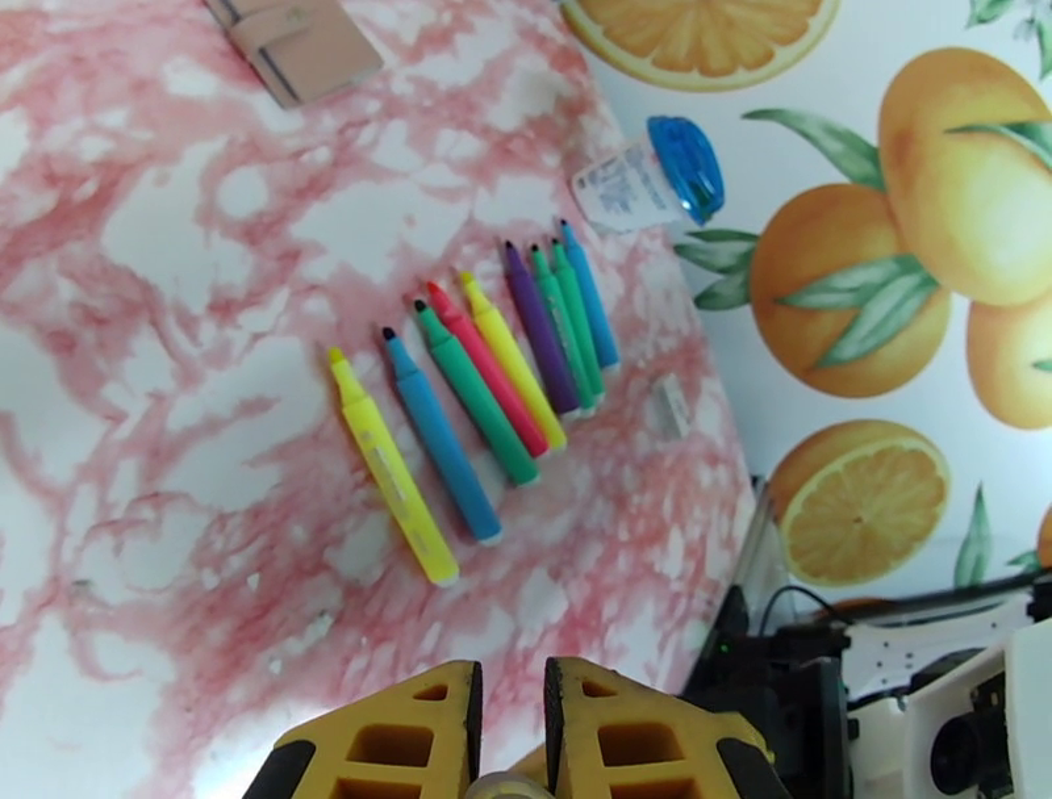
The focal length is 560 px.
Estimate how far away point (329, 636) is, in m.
0.22
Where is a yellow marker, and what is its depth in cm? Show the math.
Position in the image: (406, 506)
Edges: (328, 352), (447, 584)
Apparent span = sqrt((447 - 328)^2 + (584 - 352)^2) = 261 px
Actual span: about 12.2 cm
Depth = focal length * actual span / apparent span = 560 * 12.2 / 261 = 26.2 cm
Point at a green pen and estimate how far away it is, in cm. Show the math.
Position in the image: (466, 381)
Edges: (415, 300), (529, 482)
Apparent span = sqrt((529 - 415)^2 + (482 - 300)^2) = 215 px
Actual span: about 12.0 cm
Depth = focal length * actual span / apparent span = 560 * 12.0 / 215 = 31.3 cm
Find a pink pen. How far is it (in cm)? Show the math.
Position in the image: (458, 322)
Edges: (430, 281), (543, 451)
Apparent span = sqrt((543 - 430)^2 + (451 - 281)^2) = 204 px
Actual span: about 11.9 cm
Depth = focal length * actual span / apparent span = 560 * 11.9 / 204 = 32.7 cm
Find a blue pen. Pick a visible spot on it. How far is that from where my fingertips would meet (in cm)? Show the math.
Where the fingertips would meet: at (528, 680), depth: about 9.0 cm
Blue pen: at (443, 447), depth: about 27.5 cm
Forward = object depth - fingertip depth = 27.5 - 9.0 = 18.5 cm
Right of the fingertips: about -3.8 cm
Down from the fingertips: about -2.8 cm
Total distance = sqrt(forward^2 + right^2 + down^2) = sqrt(18.5^2 + (-3.8)^2 + (-2.8)^2) = 19.1 cm
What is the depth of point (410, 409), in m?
0.27
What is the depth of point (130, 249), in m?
0.17
